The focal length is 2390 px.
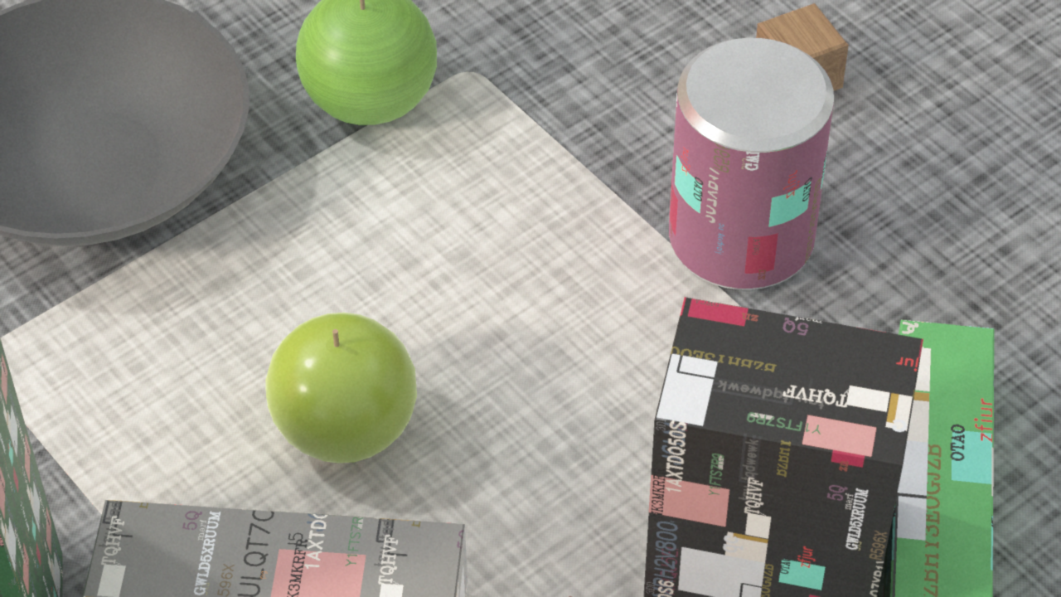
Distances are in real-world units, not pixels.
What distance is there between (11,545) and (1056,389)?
507mm

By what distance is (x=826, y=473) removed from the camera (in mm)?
956

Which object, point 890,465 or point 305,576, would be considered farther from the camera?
point 305,576

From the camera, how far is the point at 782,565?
1.015 m

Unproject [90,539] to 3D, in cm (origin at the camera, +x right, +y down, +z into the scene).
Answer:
(-20.3, 11.1, 110.3)

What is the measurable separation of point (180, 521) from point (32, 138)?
0.989 feet

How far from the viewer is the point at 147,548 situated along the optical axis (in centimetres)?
103.1

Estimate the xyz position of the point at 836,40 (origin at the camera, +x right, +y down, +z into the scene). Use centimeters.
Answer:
(16.1, -13.5, 125.5)

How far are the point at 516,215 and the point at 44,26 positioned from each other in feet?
0.897

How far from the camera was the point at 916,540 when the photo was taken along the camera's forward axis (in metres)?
1.057

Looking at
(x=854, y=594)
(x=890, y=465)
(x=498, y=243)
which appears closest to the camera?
(x=890, y=465)

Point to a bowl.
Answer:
[110, 116]

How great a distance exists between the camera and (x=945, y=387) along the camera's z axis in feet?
3.641

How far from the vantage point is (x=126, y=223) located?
1.163 m

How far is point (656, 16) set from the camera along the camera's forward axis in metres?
1.316

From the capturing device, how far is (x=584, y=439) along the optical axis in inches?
44.74

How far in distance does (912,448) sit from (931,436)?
0.037ft

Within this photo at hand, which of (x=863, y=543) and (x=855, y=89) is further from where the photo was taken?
(x=855, y=89)
